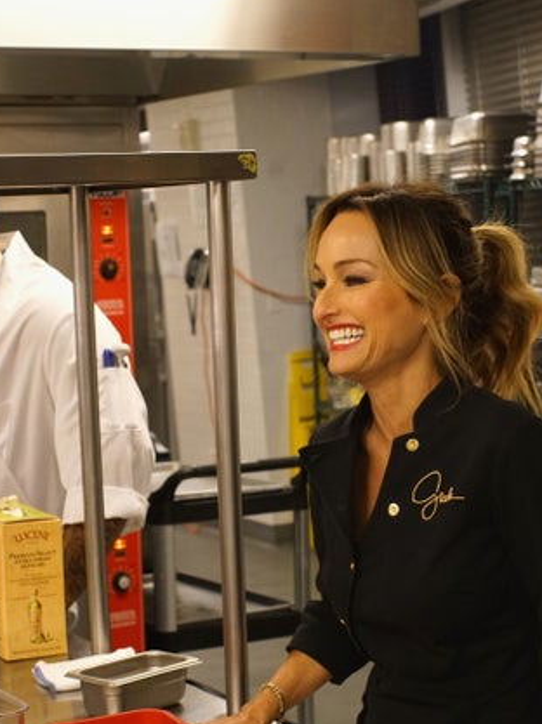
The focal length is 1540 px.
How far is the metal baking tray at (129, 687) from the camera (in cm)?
232.0
